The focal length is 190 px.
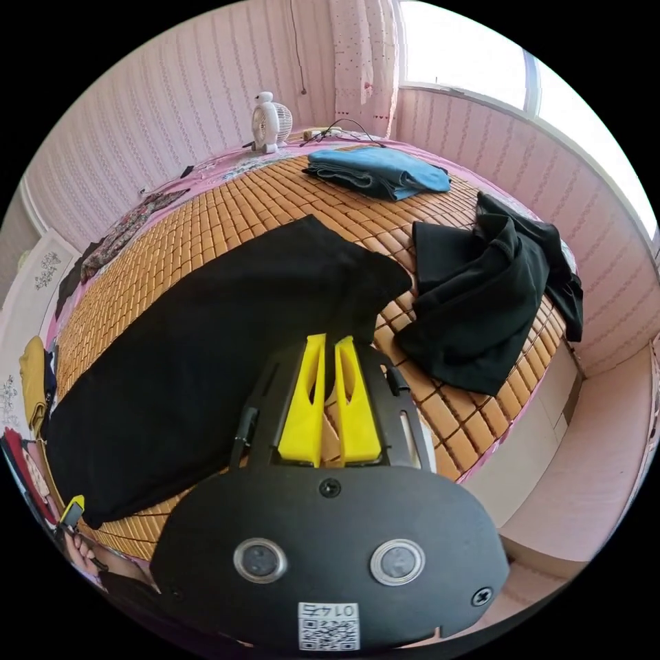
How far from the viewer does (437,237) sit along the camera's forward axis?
0.656 ft

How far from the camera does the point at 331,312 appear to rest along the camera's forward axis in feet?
0.602

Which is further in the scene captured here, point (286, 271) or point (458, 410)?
point (286, 271)

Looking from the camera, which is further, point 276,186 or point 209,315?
point 276,186

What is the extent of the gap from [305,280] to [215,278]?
11.8cm

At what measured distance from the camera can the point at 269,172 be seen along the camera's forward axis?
0.414m

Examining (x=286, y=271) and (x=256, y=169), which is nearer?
(x=286, y=271)

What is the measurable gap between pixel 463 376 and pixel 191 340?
0.889 feet

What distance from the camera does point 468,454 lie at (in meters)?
0.121

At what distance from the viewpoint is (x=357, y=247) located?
217 mm

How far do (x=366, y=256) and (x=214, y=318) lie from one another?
0.594 ft

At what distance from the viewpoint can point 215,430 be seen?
14.1 cm

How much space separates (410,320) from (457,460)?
136mm

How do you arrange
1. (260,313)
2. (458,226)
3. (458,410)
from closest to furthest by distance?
(458,410) < (260,313) < (458,226)

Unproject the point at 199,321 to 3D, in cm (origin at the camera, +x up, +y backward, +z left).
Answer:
(1.7, -18.6, 14.7)

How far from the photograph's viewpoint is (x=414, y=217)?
25.2 cm

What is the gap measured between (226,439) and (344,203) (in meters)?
0.368

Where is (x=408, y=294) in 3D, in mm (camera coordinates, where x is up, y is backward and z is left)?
(45, -192, -82)

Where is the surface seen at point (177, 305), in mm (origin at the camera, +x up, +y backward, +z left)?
(40, -198, 196)

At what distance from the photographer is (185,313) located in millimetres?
192

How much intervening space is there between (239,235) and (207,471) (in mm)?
329

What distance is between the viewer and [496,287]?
0.124 meters

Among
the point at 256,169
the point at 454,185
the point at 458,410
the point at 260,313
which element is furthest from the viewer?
the point at 256,169
